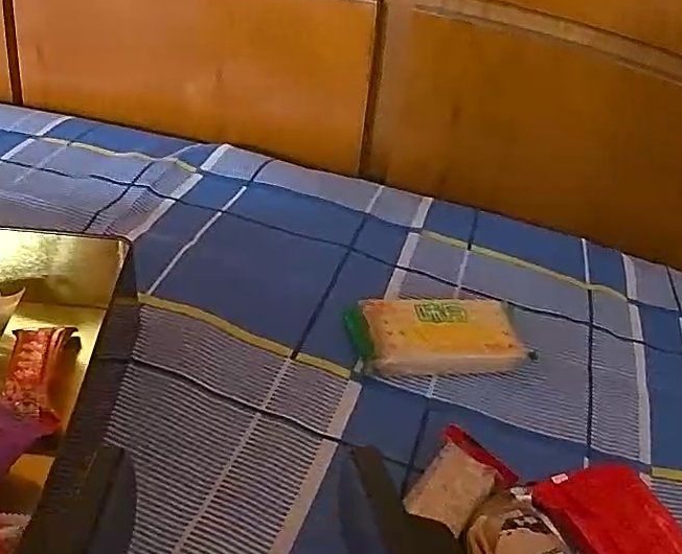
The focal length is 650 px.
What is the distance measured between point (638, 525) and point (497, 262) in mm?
228

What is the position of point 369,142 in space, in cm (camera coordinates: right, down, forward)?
(2.6, -11.6, 55.0)

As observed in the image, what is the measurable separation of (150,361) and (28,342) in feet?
0.22

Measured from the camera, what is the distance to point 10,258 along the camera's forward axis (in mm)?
332

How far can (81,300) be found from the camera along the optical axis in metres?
0.35

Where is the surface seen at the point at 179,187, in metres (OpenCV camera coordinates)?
(-0.122, -0.069, 0.477)

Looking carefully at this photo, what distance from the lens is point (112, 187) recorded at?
46.6cm

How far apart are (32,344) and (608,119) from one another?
0.45 m

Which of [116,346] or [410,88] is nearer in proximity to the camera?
[116,346]

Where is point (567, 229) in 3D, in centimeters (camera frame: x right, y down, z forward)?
(19.8, -4.1, 53.7)

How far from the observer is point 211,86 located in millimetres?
555

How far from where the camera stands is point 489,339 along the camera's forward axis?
36.7 centimetres

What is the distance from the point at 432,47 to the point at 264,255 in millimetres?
222

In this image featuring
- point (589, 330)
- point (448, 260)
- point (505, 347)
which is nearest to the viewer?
point (505, 347)

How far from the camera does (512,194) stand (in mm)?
536

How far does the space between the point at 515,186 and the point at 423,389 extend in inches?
9.83

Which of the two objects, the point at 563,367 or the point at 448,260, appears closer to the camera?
the point at 563,367

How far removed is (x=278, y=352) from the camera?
354 mm

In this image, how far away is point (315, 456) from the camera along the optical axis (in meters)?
0.30

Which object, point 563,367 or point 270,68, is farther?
point 270,68

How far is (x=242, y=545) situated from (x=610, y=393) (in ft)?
0.79

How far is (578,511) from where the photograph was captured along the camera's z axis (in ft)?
0.93

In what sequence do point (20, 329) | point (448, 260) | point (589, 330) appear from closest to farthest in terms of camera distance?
point (20, 329) < point (589, 330) < point (448, 260)
